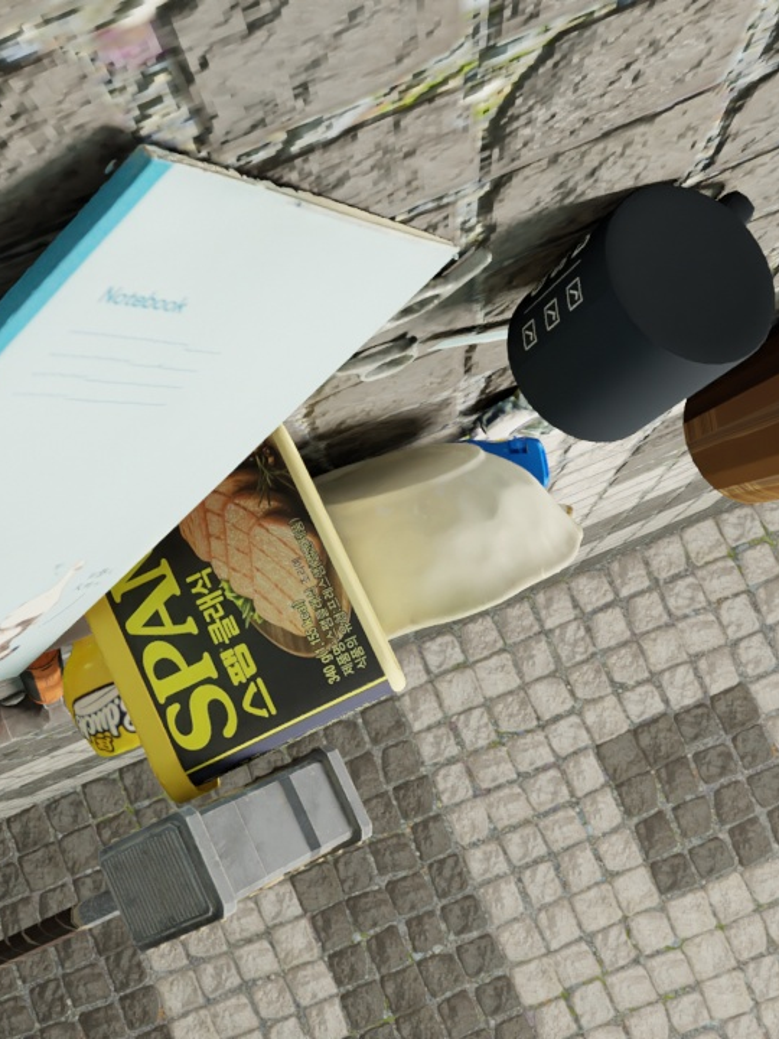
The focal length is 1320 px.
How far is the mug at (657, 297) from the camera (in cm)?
50.9
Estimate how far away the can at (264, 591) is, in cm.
56.6
